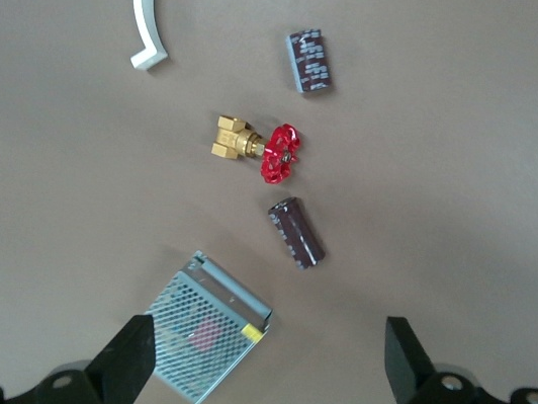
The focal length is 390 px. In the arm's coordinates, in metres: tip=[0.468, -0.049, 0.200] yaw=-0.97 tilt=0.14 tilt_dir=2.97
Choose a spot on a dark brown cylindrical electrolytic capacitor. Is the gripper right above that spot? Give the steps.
Dark brown cylindrical electrolytic capacitor: at (287, 216)
Going straight down, the gripper lands at: (303, 219)
Offset right in the picture ≈ -0.013 m
Offset up in the picture ≈ 0.005 m
Picture right, in the arm's axes = (cos(yaw), sin(yaw)) = (cos(-0.97), sin(-0.97)) = (0.565, -0.825)
Picture up, in the arm's axes = (-sin(yaw), cos(yaw)) = (0.825, 0.565)
Move = offset right · picture right + offset up · picture up = -0.013 · (0.565, -0.825) + 0.005 · (0.825, 0.565) = (-0.003, 0.014) m
Goal = tip + move = (0.468, -0.049) + (-0.003, 0.014) = (0.465, -0.035) m
Distance to move = √((-0.003)² + 0.014²) = 0.014 m
Lined up (within 0.02 m)? 0.014 < 0.02, so yes
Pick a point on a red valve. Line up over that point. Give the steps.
Red valve: at (278, 157)
Going straight down, the gripper lands at: (303, 219)
Offset right in the picture ≈ -0.017 m
Offset up in the picture ≈ 0.059 m
Picture right, in the arm's axes = (cos(yaw), sin(yaw)) = (cos(-0.97), sin(-0.97)) = (0.565, -0.825)
Picture up, in the arm's axes = (-sin(yaw), cos(yaw)) = (0.825, 0.565)
Move = offset right · picture right + offset up · picture up = -0.017 · (0.565, -0.825) + 0.059 · (0.825, 0.565) = (0.039, 0.047) m
Goal = tip + move = (0.468, -0.049) + (0.039, 0.047) = (0.507, -0.002) m
Distance to move = √(0.039² + 0.047²) = 0.061 m
Lined up to begin with (within 0.02 m)? 0.061 ≥ 0.02, so no
